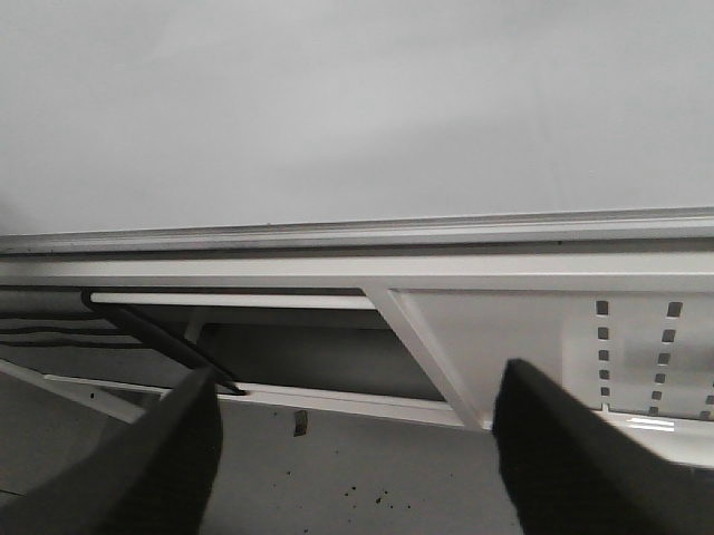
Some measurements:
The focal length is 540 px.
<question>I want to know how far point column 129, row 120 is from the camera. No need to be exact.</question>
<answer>I'd estimate 11 in.</answer>
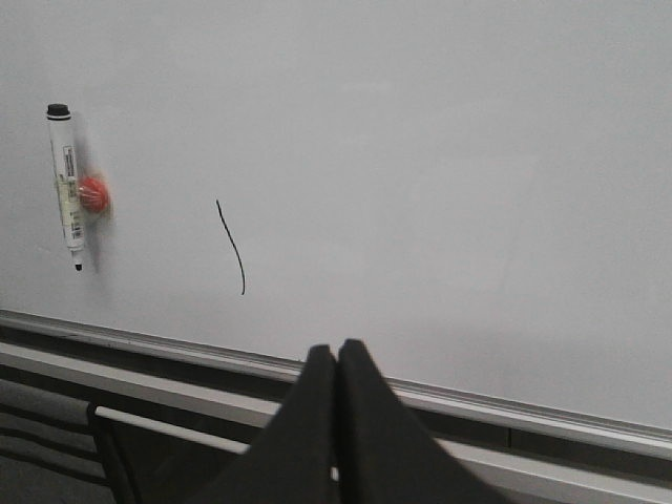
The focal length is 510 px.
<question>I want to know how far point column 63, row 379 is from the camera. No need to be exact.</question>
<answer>I'd estimate 22 in.</answer>
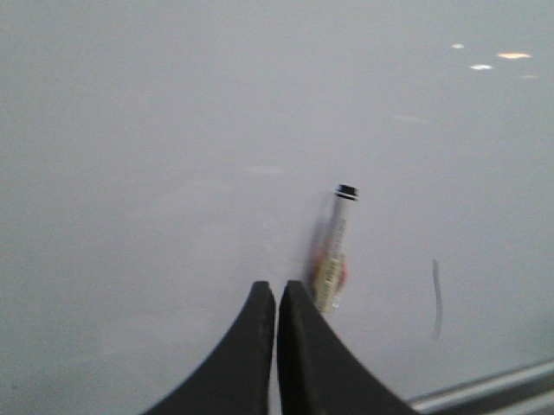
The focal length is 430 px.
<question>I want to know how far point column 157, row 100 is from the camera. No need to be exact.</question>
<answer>I'd estimate 10 in.</answer>
